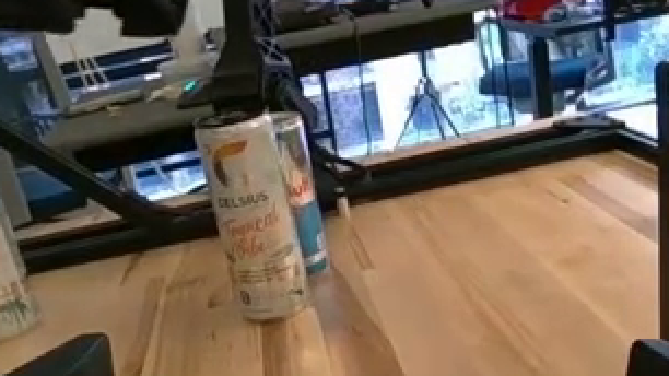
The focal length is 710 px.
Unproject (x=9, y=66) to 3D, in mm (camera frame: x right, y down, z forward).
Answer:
(-1087, -403, 2381)

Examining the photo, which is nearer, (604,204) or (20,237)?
(604,204)

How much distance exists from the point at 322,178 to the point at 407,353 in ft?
1.103

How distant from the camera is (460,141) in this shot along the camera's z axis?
0.898 m

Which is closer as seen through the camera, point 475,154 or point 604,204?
point 604,204

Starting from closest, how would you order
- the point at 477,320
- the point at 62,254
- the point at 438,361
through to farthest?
the point at 438,361
the point at 477,320
the point at 62,254

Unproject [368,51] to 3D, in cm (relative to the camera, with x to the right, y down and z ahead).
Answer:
(5.5, -22.3, 119.2)

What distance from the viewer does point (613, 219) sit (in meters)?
0.609

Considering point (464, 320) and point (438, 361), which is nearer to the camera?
point (438, 361)

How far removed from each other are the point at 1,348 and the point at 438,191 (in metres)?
0.457

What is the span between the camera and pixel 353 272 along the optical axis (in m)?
0.604

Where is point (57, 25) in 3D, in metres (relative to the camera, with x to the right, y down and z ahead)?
(-0.152, -0.089, 0.392)

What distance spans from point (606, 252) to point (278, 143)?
0.881ft

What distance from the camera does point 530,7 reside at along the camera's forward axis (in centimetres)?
276.1

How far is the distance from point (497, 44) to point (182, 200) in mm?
2752

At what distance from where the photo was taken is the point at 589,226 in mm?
608

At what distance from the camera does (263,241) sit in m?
0.519

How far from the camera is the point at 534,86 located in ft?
9.744

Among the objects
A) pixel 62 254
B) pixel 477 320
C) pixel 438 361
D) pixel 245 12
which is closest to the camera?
pixel 438 361

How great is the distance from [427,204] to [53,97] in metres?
2.030

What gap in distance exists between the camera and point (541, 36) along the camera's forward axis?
8.586 feet

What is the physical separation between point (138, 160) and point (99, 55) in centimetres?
240.8

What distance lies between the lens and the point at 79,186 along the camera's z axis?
0.748 metres
